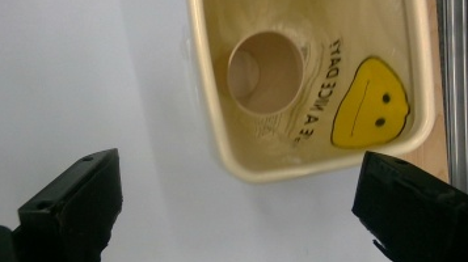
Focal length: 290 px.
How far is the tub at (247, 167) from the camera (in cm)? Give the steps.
True size ≈ 16.0 cm
Edge pixels: (205, 91), (428, 63)
Apparent size = √((428 - 205)² + (91 - 63)²) = 225 px
Depth = focal length × true size / apparent size = 290 × 16.0 / 225 = 20.6 cm
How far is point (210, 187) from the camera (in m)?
0.35
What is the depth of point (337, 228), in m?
0.37
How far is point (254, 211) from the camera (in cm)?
35.8
